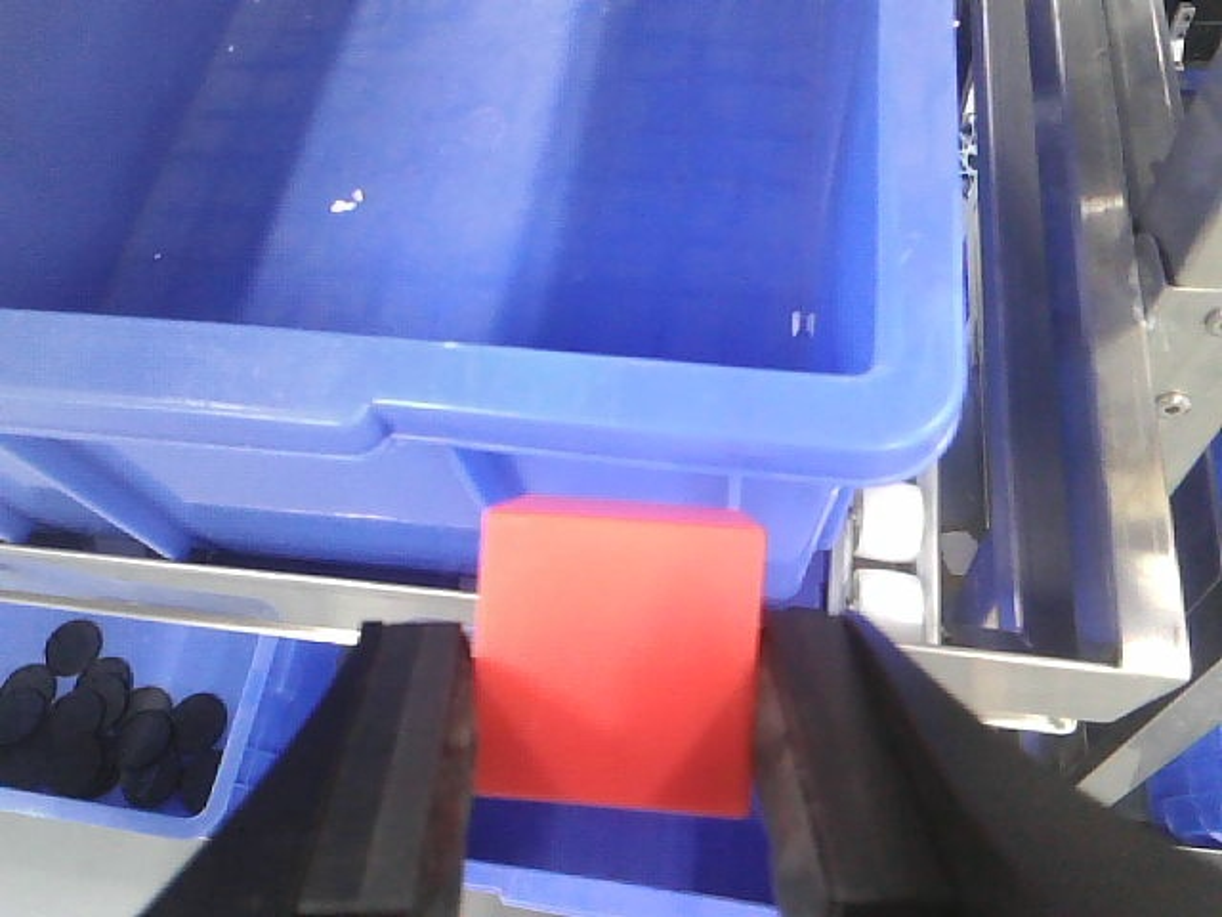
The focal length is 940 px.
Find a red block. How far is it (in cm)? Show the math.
Position in the image: (617, 648)
Endpoints: (605, 807), (627, 503)
Apparent size = sqrt((627 - 605)^2 + (807 - 503)^2) = 305 px
Real size ≈ 3.6 cm
Depth = focal length * real size / apparent size = 940 * 3.6 / 305 = 11.1 cm
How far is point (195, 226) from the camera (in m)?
0.44
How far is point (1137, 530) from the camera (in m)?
0.32
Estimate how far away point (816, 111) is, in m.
0.44
